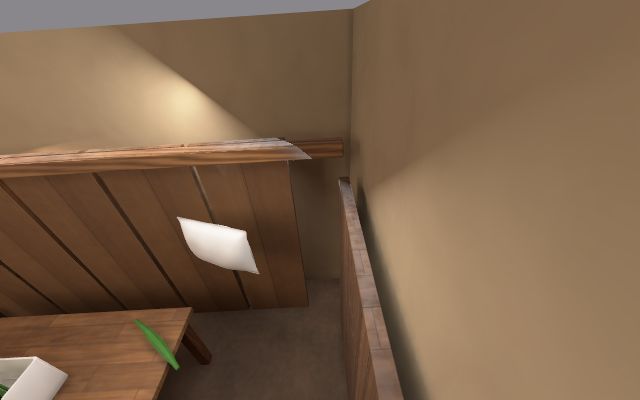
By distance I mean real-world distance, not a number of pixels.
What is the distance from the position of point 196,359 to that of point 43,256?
1.49 meters

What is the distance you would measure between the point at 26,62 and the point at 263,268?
6.588ft

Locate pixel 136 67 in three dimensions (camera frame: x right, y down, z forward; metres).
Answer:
(-1.118, -0.807, 1.447)

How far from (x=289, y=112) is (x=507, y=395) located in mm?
1632

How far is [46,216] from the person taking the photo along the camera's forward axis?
1683 millimetres

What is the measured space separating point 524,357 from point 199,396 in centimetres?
243.1

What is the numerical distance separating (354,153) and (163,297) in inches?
88.71

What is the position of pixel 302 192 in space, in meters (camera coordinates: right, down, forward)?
(-0.148, -0.064, 2.014)

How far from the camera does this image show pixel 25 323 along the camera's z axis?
172.8 cm

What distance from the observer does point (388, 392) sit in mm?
573

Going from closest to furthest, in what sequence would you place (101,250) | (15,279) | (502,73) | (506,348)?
1. (502,73)
2. (506,348)
3. (101,250)
4. (15,279)

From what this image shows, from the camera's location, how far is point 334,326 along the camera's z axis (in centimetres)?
227.7

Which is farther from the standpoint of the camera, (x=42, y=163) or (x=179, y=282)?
(x=179, y=282)

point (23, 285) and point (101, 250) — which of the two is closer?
point (101, 250)

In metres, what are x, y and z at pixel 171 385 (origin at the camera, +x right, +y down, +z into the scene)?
(-1.227, 1.533, 1.962)

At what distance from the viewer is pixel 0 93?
1510 millimetres

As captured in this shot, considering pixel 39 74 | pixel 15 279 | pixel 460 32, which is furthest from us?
pixel 15 279

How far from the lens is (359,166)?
1430 millimetres

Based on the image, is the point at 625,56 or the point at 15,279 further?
the point at 15,279

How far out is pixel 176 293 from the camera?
7.439 feet

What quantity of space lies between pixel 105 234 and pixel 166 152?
3.440 ft

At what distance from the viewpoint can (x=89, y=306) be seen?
2.34 metres

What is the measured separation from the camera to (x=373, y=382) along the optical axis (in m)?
0.62
